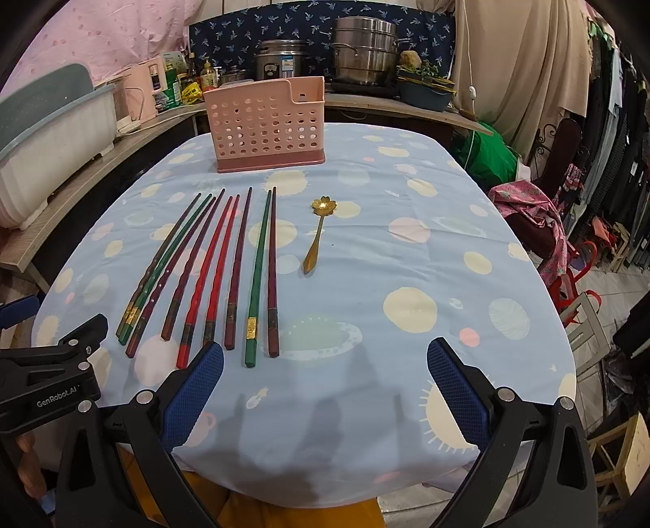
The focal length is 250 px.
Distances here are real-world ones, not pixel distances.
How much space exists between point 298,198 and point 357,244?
0.364 feet

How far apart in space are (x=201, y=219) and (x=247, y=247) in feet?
0.310

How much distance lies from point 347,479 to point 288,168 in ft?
1.309

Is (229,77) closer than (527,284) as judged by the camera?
No

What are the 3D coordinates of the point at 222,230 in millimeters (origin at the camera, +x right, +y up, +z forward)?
(-120, 50, 272)

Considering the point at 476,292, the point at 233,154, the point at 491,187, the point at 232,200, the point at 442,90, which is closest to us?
the point at 476,292

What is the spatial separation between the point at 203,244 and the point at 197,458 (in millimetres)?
215

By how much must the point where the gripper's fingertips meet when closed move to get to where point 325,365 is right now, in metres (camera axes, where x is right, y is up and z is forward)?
(-0.002, -0.029, 0.042)

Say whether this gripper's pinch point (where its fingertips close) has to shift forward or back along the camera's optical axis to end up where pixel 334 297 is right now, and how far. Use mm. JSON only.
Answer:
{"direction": "forward", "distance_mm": 82}

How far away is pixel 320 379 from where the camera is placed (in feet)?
0.539

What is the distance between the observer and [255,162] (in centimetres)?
36.9

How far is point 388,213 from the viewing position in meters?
0.293

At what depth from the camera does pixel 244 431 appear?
136 mm

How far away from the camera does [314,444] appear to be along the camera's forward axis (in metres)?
0.133

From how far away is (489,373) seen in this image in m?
0.160

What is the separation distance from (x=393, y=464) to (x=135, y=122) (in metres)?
0.954

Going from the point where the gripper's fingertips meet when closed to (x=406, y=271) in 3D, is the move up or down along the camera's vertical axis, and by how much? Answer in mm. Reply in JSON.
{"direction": "up", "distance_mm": 38}

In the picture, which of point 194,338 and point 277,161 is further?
point 277,161

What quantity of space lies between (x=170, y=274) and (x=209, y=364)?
0.581 feet

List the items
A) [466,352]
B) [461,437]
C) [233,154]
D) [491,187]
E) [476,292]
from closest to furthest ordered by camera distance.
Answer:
[461,437] → [466,352] → [476,292] → [233,154] → [491,187]

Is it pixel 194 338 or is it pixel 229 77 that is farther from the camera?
pixel 229 77

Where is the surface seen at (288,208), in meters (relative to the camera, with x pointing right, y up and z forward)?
(-0.047, 0.078, 0.298)

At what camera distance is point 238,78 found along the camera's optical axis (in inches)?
36.22

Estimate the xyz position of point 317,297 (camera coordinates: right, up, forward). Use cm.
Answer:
(-0.8, -2.1, 21.2)

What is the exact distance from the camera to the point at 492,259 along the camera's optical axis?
0.245 metres

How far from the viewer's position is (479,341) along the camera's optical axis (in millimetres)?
179

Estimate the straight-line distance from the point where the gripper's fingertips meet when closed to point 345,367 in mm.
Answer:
53
